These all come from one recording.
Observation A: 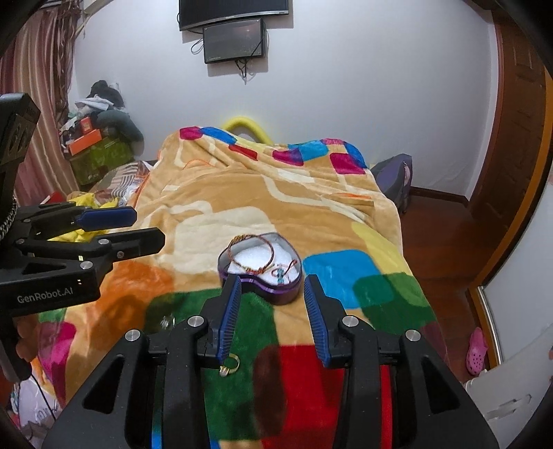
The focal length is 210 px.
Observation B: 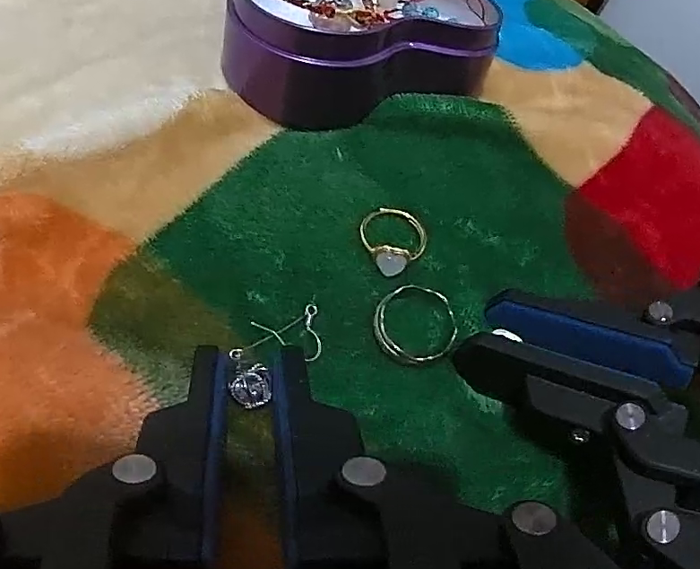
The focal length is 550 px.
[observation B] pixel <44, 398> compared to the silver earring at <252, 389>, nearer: pixel <44, 398>
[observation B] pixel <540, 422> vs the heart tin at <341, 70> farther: the heart tin at <341, 70>
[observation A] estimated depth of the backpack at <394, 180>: 1.176 m
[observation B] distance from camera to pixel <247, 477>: 0.103 m
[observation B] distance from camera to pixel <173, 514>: 0.075 m
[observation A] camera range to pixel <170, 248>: 0.316 m
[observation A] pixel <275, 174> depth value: 0.628 m
